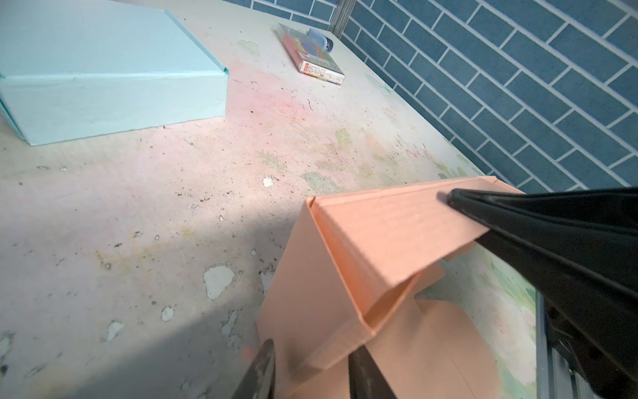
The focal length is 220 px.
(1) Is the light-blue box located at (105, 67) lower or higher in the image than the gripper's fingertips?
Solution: higher
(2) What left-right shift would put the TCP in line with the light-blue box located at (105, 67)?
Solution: left 0.140 meters
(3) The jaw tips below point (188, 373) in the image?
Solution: no
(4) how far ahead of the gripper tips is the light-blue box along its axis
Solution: about 0.123 meters
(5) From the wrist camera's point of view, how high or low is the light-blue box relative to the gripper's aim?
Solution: up 0.106 meters
